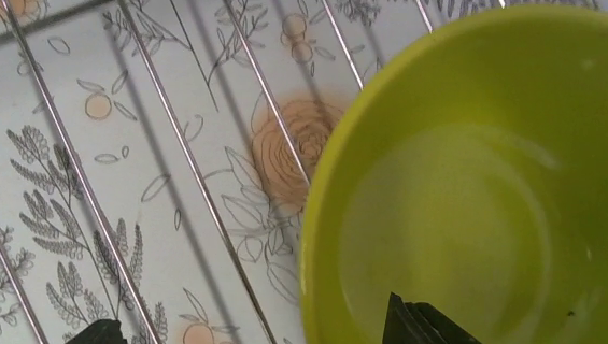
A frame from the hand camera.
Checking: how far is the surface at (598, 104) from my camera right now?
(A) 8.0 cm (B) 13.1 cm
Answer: (B)
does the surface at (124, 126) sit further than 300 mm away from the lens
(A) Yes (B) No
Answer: (B)
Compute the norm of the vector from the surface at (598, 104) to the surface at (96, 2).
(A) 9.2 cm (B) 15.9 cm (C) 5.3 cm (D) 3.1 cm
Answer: (B)
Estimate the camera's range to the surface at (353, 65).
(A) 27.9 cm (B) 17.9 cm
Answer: (B)
